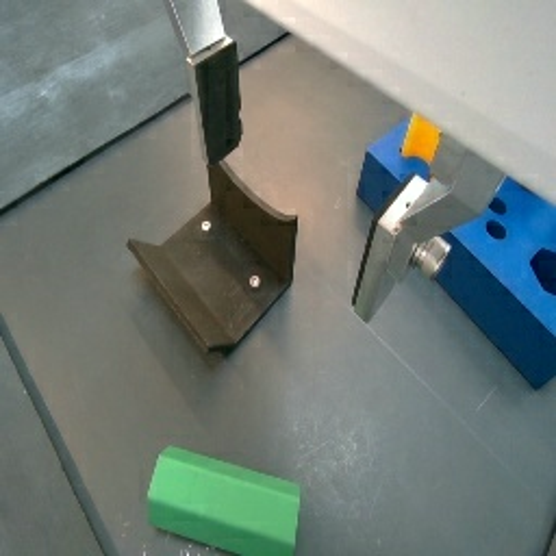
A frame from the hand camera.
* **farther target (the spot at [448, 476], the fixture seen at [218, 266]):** The fixture seen at [218, 266].
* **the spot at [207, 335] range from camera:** 11.1 inches.
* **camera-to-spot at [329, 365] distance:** 12.1 inches.
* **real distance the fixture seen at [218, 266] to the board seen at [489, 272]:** 9.8 inches.
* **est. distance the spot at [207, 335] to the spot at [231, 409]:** 2.0 inches.
